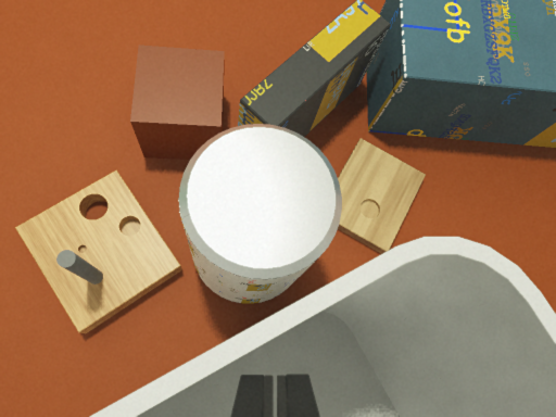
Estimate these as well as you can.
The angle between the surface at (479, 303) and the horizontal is 90 deg.
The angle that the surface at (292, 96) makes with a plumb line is 90 deg.
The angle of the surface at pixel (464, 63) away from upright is 90 deg.
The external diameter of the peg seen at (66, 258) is 0.9 centimetres.
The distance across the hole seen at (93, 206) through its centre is 1.7 centimetres.
